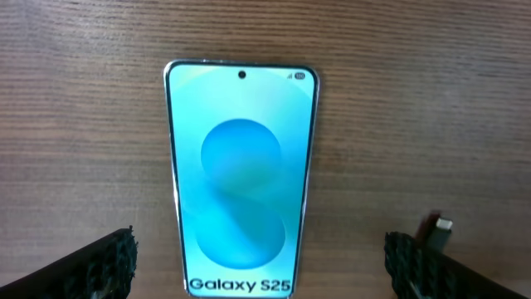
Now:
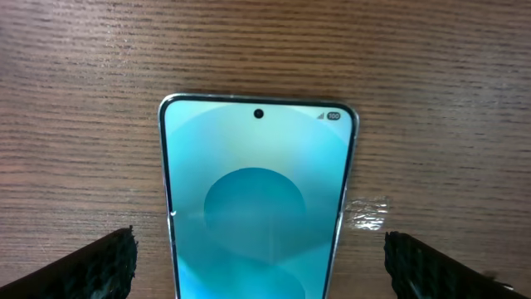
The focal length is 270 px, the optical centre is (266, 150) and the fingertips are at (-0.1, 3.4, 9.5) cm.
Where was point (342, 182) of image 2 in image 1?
[309, 132]
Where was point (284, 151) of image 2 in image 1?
[263, 105]
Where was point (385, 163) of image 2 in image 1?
[345, 117]
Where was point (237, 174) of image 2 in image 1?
[227, 124]
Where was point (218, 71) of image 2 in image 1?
[210, 43]
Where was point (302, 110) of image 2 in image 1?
[275, 72]
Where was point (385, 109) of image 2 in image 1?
[342, 72]
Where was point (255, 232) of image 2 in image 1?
[242, 174]
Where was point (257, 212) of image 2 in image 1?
[244, 156]
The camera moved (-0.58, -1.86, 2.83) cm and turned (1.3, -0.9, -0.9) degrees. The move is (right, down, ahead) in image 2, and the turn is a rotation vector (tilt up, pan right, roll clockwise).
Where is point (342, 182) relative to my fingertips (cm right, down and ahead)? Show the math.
Match in image 1: (309, 132)
Lens distortion: small
With the camera's turn undone = (309, 132) rotated by (-1.3, 0.9, 0.9) degrees = (314, 139)
Shift in y = 139 - 182 = -43 px
Pixels from centre = 139 - 150 = -11 px
Depth = (focal length × move down - pixels from centre × move ahead) / shift = (270 × (-1.86) - (-11) × 2.83) / (-43) = (-502.2 - (-31.13)) / (-43) = -471.07 / (-43) = 11.0 cm
Right of the camera = (x - centre x) × depth / focal length = (342 - 266) × 11.0 / 270 = 3.1 cm
Down from the camera = (y - centre y) × depth / focal length = (182 - 150) × 11.0 / 270 = 1.3 cm
From the fingertips = (right, down, depth) - fingertips = (3.1, 1.3, 11.0) - (-0.1, 3.4, 9.5) = (3.2, -2.1, 1.5) cm
Between the fingers? no
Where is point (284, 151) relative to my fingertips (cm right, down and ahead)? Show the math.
Match in image 1: (263, 105)
Lens distortion: small
With the camera's turn undone = (263, 105) rotated by (-1.3, 0.9, 0.9) degrees = (268, 111)
Shift in y = 111 - 151 = -40 px
Pixels from centre = 111 - 150 = -39 px
Depth = (focal length × move down - pixels from centre × move ahead) / shift = (270 × (-1.86) - (-39) × 2.83) / (-40) = (-502.2 - (-110.37)) / (-40) = -391.83 / (-40) = 9.8 cm
Right of the camera = (x - centre x) × depth / focal length = (284 - 266) × 9.8 / 270 = 0.7 cm
Down from the camera = (y - centre y) × depth / focal length = (151 - 150) × 9.8 / 270 = 0.0 cm
From the fingertips = (right, down, depth) - fingertips = (0.7, 0.0, 9.8) - (-0.1, 3.4, 9.5) = (0.8, -3.4, 0.3) cm
Between the fingers? no
